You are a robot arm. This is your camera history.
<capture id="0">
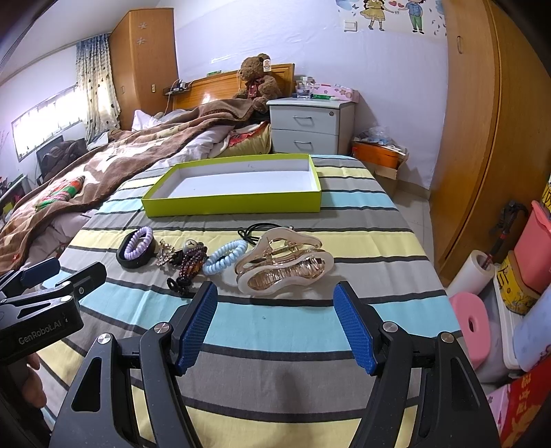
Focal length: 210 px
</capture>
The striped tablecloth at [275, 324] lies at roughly 16.9 centimeters from the camera.
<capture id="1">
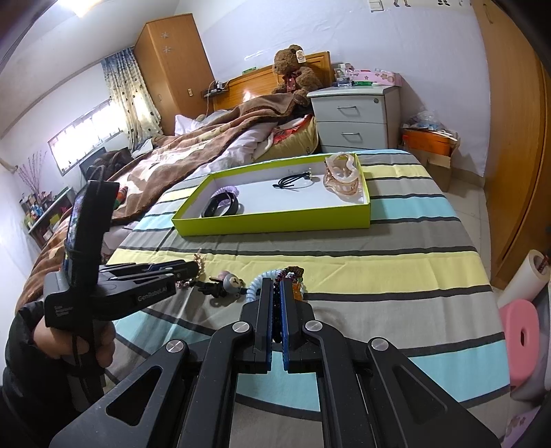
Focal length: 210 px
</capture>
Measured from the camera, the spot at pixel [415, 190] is 25.2 centimeters away.
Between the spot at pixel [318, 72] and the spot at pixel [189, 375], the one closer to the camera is the spot at pixel [189, 375].
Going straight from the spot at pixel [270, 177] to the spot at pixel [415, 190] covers 24.7 centimeters.
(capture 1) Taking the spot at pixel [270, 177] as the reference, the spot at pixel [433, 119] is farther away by 46.8 centimeters.
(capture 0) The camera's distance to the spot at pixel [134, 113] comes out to 166.1 centimeters.
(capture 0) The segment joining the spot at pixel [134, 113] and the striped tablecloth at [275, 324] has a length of 252.4 centimeters.
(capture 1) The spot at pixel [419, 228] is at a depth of 20.3 centimeters.
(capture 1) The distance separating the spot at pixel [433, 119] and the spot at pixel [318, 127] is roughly 72.3 centimeters.
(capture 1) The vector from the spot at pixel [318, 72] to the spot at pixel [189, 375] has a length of 155.3 centimeters.
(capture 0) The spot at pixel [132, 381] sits 11.6 centimeters from the camera.
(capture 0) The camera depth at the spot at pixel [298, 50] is 110.6 centimeters.
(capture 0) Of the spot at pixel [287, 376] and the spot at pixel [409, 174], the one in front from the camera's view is the spot at pixel [287, 376].
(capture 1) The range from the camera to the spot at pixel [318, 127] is 102.4 centimeters.
